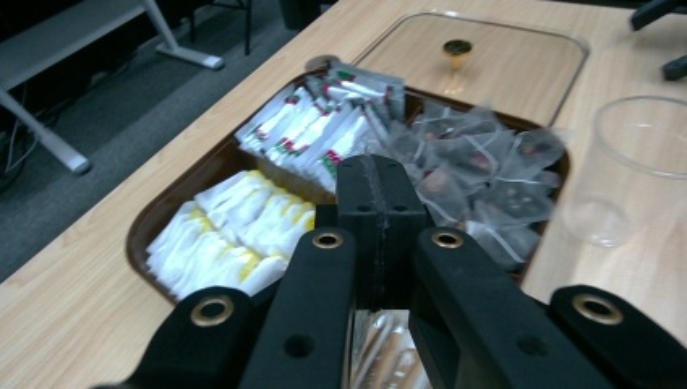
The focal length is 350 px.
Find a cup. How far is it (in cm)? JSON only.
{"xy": [627, 187], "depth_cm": 20.8}
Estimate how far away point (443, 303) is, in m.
0.067
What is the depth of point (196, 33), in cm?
208.3
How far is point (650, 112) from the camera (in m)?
0.228
